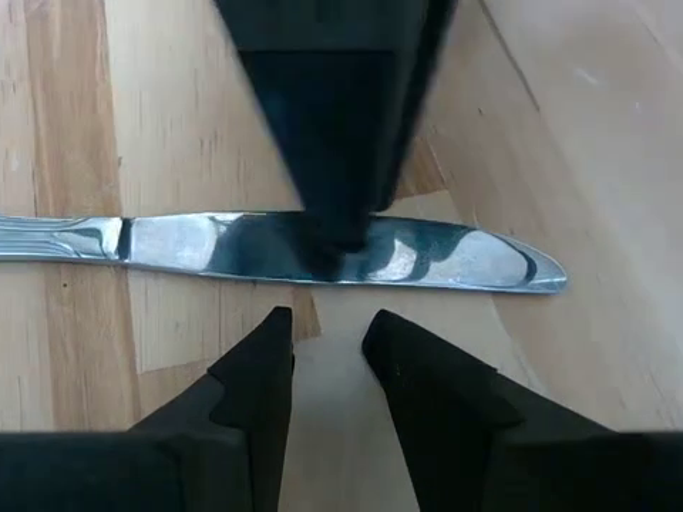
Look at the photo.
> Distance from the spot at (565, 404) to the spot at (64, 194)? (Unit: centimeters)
12.6
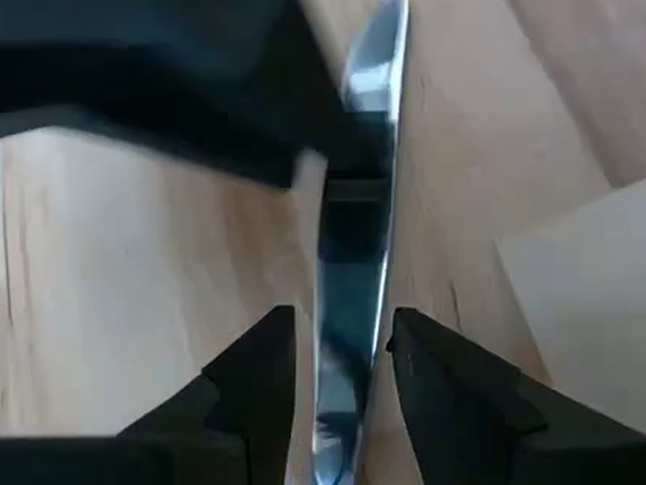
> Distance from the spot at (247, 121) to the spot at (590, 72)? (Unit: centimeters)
7.2
